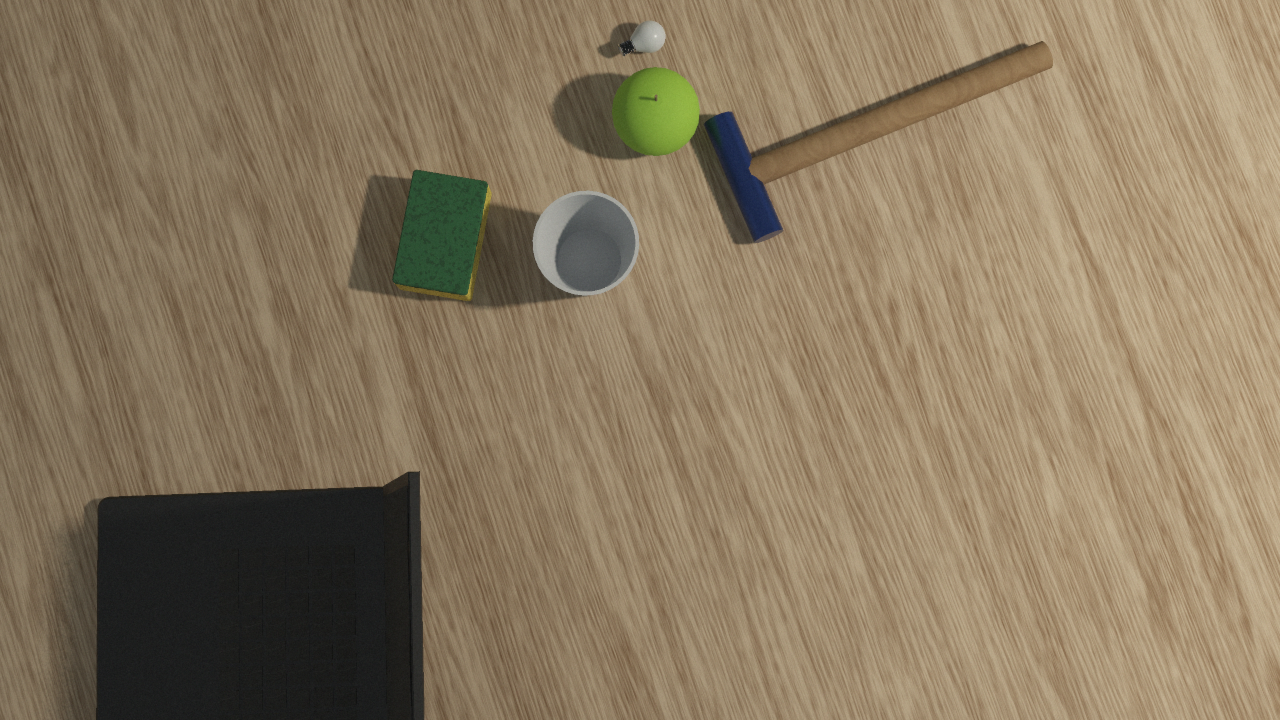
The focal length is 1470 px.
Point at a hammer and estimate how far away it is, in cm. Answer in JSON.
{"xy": [853, 132], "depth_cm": 123.5}
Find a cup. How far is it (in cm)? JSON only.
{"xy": [585, 243], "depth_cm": 124.6}
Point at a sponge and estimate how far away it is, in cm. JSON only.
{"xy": [442, 235], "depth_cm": 121.5}
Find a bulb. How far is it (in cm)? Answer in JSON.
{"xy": [644, 39], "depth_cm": 124.6}
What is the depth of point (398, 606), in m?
1.08
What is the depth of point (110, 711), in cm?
119.3
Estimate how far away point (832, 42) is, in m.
1.27
